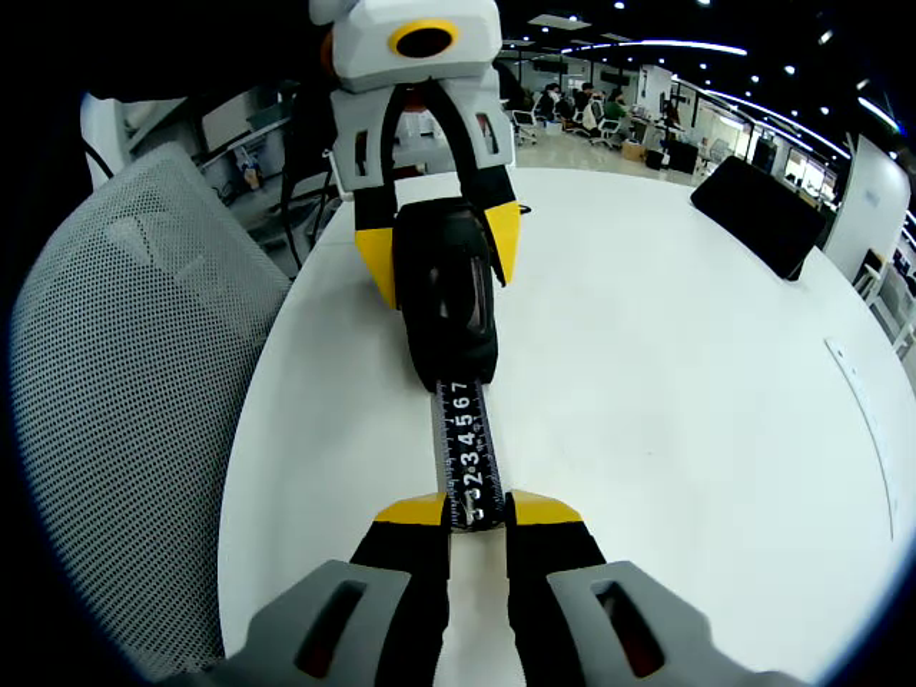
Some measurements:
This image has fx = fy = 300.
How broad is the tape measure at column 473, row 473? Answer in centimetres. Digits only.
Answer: 2.2
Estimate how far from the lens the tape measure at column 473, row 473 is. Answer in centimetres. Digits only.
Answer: 12.4
